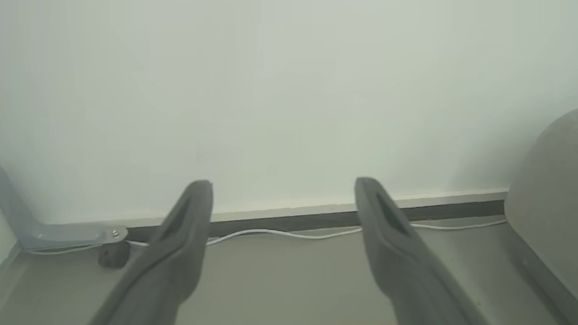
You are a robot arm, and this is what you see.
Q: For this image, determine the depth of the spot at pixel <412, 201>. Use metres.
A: 0.799
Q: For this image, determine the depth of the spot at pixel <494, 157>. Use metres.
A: 0.763
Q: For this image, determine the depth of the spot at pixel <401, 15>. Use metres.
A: 0.582
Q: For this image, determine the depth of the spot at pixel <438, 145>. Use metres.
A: 0.733
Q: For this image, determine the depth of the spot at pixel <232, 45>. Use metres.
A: 0.590
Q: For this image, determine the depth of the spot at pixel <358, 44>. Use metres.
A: 0.605
